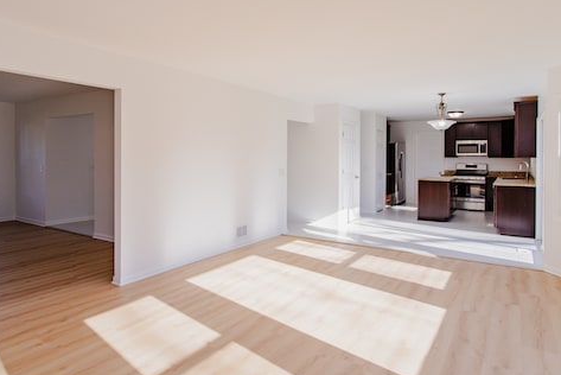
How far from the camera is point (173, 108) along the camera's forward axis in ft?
14.9

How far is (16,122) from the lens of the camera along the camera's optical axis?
8145mm

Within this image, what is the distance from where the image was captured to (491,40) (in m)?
3.31

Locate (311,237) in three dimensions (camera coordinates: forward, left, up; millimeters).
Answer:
(6251, -524, -826)

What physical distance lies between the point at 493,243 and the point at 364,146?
3752 millimetres

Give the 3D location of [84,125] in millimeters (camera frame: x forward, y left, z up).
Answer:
(8099, 4165, 1348)

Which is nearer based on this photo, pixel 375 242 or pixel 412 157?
pixel 375 242

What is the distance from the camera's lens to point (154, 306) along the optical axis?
3568mm

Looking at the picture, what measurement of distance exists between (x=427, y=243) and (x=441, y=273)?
1502mm

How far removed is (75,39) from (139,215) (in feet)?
6.20

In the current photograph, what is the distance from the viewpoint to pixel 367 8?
2.61m

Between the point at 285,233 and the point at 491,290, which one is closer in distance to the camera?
the point at 491,290

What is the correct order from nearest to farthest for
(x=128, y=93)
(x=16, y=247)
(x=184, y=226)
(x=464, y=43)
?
(x=464, y=43) → (x=128, y=93) → (x=184, y=226) → (x=16, y=247)

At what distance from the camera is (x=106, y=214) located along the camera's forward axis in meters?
6.33

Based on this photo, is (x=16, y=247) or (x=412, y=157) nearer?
(x=16, y=247)

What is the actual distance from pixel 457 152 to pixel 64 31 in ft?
30.4

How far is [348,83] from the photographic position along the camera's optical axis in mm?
5332

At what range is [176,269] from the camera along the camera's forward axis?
4.65 metres

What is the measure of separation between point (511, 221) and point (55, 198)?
8609 millimetres

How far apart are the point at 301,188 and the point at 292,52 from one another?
4.26 m

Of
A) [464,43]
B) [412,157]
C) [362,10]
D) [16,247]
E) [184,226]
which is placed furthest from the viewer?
[412,157]

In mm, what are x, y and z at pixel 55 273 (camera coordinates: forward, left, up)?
(4610, 2656, -1004)

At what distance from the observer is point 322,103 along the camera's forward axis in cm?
731
